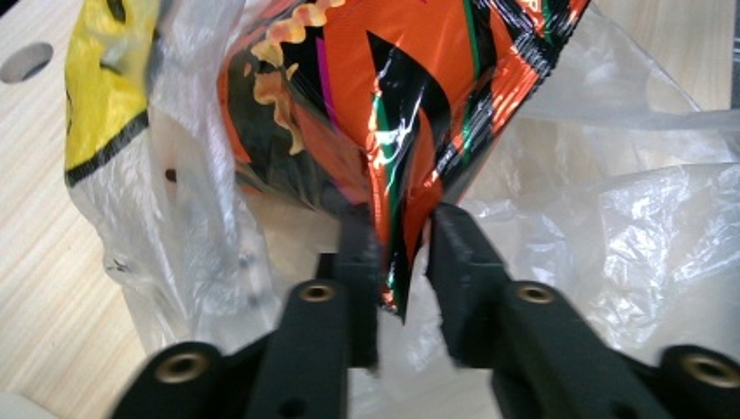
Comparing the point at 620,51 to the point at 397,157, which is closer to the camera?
the point at 397,157

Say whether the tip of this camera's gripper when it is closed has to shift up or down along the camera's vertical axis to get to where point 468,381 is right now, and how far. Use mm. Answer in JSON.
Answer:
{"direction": "down", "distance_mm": 70}

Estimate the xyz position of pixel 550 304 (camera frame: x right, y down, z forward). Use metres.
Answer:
(0.032, 0.017, 0.067)

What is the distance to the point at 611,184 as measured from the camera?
200mm

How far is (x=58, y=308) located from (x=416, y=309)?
0.208 metres

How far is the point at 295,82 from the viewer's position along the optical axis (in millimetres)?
93

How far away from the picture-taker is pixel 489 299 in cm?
7.4

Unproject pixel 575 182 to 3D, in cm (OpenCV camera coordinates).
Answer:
(11.0, -1.5, 20.2)

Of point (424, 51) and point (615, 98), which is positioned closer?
point (424, 51)

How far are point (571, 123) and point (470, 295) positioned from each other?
184mm

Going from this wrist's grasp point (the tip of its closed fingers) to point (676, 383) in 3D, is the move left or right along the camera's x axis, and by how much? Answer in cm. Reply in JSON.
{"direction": "right", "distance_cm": 3.4}

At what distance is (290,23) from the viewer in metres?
0.091

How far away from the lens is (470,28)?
9.2cm

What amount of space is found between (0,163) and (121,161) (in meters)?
0.266

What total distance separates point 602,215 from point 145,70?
0.680 feet

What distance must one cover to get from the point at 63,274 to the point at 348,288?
0.240m

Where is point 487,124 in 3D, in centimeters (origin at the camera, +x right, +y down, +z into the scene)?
(3.0, -2.2, 9.8)

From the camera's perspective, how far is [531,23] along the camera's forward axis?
9.5 centimetres

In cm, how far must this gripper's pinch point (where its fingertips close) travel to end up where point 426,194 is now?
2.1

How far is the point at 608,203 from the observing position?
0.640ft

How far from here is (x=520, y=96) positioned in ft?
0.321

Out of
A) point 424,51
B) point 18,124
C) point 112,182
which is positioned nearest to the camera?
point 424,51

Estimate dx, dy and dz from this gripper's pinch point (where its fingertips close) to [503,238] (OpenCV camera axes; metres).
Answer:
(0.059, 0.007, 0.080)

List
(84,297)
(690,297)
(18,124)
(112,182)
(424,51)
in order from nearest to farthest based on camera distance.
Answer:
1. (424,51)
2. (112,182)
3. (690,297)
4. (84,297)
5. (18,124)

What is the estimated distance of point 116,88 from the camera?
109 mm

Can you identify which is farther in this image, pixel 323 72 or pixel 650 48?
pixel 650 48
